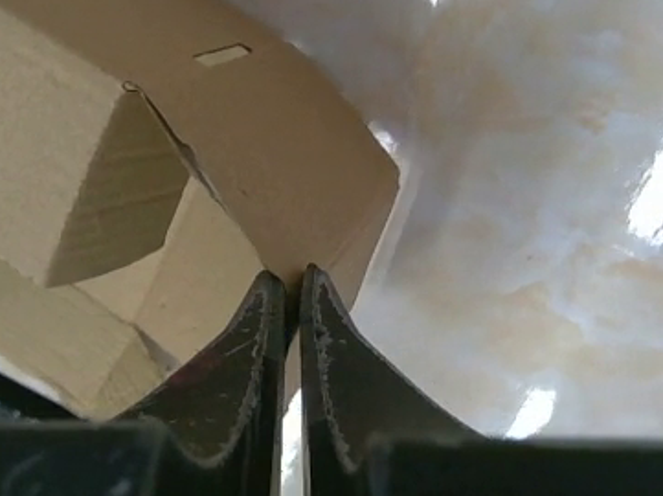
Query: is the point at (68, 441) more distant from the lens than the point at (595, 357)
True or false?
Result: false
Query: What's the depth of the point at (502, 423) in this frame (inches)?
Result: I'd say 10.1 inches.
Query: Okay, the point at (450, 487) versus the point at (390, 94): which one's closer to the camera?
Result: The point at (450, 487) is closer.
Query: At what distance from the camera does the point at (553, 291) appear (inches)?
Result: About 8.8 inches.
Query: i need the depth for the point at (469, 8)
(in inches)
Result: Around 7.5 inches.
